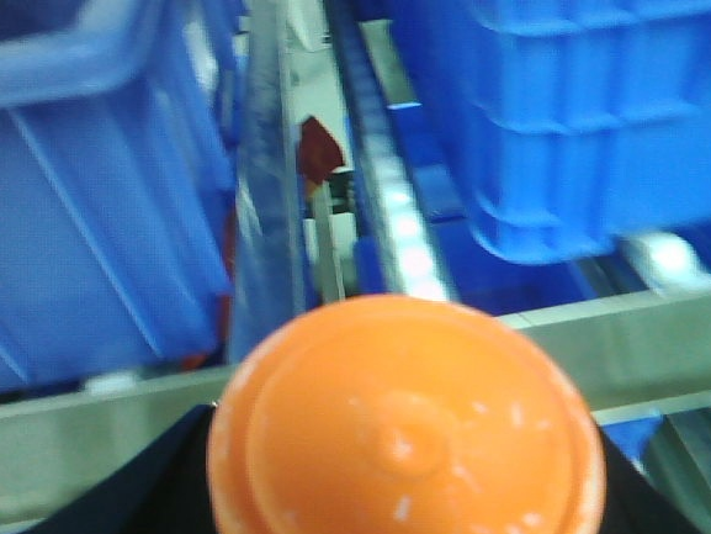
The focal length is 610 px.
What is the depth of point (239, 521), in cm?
7.3
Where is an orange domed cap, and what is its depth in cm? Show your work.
Position in the image: (407, 431)
Opposite edges: (208, 443), (599, 443)
Size in the image = 599 - 208 = 391 px
Real size ≈ 5.2 cm
Distance from the camera = focal length * real size / size in the image = 610 * 5.2 / 391 = 8.1 cm
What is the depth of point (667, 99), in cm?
28.3
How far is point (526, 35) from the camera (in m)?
0.26
